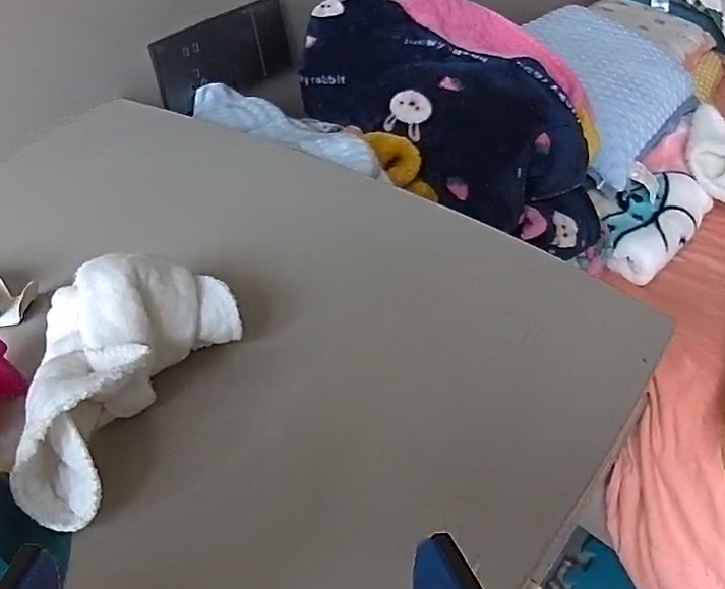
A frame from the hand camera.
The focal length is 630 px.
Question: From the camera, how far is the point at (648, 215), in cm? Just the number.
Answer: 72.9

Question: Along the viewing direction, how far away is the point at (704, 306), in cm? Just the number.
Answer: 69.5

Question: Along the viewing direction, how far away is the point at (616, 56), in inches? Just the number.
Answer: 33.9

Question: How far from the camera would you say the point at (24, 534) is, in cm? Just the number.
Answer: 21.3

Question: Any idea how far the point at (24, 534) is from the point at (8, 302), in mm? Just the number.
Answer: 157

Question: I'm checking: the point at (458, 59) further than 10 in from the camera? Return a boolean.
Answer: true

